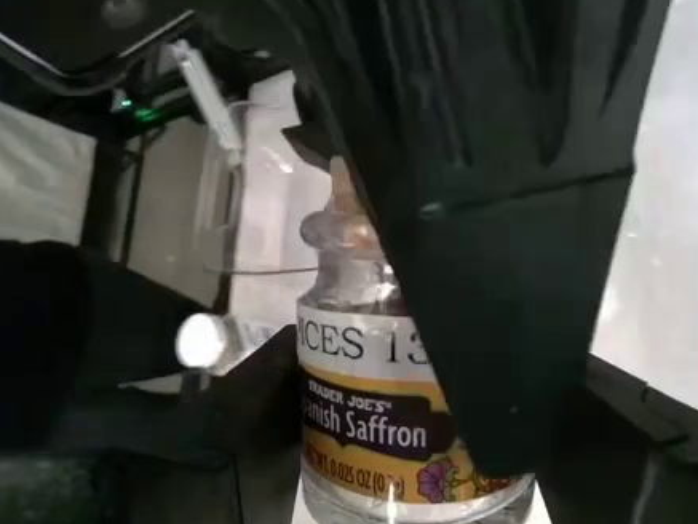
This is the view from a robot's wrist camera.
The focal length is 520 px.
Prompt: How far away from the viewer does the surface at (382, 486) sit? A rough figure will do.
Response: Roughly 3 in.

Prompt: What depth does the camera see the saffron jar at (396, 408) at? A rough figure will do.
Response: Roughly 3 in.

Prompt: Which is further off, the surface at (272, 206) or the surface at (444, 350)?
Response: The surface at (272, 206).

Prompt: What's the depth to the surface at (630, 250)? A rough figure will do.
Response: Roughly 15 in.

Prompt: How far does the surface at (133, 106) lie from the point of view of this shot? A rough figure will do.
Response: Roughly 31 in.

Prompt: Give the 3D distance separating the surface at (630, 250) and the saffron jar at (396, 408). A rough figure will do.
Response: Roughly 14 in.

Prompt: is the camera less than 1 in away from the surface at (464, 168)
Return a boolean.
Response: False

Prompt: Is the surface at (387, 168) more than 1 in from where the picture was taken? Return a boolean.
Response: True

